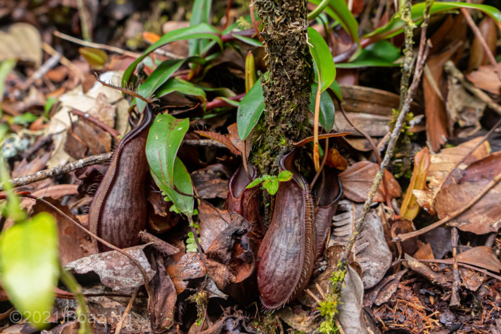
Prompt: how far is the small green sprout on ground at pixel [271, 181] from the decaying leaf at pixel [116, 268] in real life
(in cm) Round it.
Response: Approximately 13 cm.

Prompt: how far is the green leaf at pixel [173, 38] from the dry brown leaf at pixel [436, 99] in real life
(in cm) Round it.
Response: Approximately 26 cm.

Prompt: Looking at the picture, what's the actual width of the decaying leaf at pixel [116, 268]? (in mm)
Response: Maybe 28 mm.

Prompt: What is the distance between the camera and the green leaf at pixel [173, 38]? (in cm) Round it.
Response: It's 35 cm away.

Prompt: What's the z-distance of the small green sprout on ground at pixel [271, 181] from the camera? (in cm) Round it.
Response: 28 cm.

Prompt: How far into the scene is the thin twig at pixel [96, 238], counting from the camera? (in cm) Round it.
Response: About 30 cm.

